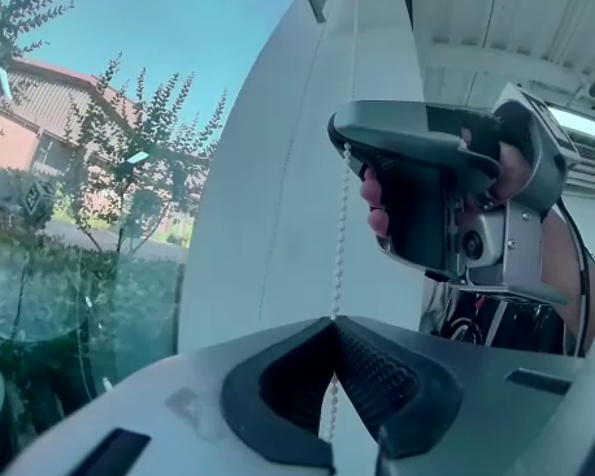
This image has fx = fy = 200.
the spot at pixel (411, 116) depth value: 8.4 cm
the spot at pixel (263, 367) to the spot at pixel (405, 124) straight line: 13.1 cm
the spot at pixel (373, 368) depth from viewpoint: 7.1 cm
